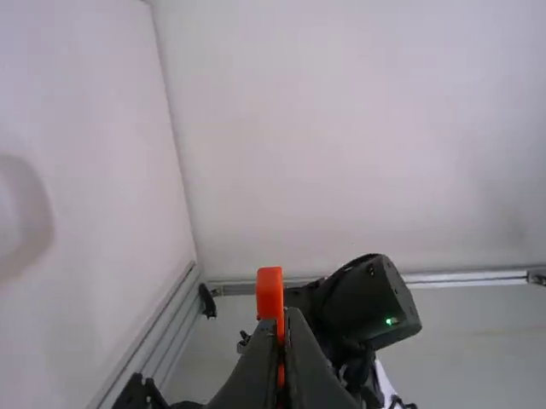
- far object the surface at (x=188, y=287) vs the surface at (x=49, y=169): The surface at (x=188, y=287)
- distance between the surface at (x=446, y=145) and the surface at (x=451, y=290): 42 cm
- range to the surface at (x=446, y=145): 84 cm
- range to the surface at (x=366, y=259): 27 cm
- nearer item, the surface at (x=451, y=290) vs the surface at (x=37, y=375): The surface at (x=37, y=375)
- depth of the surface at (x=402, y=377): 107 cm
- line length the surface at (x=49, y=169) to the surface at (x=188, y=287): 49 cm
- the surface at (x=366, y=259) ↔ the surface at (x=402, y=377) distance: 100 cm
